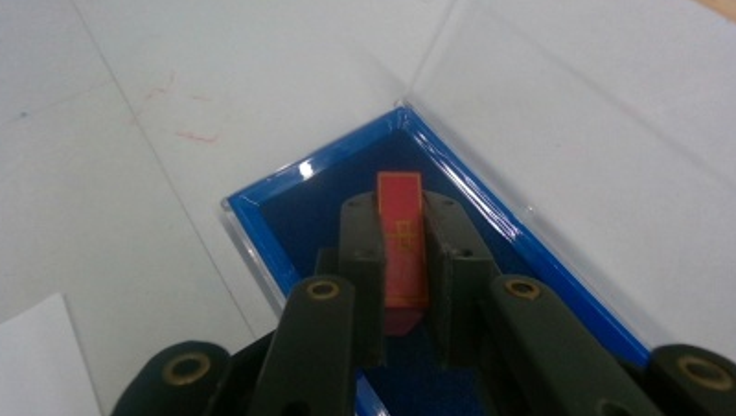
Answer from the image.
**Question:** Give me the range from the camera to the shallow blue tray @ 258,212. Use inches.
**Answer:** 5.6 in

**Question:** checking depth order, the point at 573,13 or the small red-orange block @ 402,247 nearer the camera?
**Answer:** the small red-orange block @ 402,247

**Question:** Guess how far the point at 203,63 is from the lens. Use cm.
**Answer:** 20.1 cm

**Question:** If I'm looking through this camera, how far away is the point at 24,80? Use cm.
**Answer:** 19.3 cm

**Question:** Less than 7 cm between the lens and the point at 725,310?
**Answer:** no

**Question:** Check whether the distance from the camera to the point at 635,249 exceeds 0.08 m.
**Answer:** yes

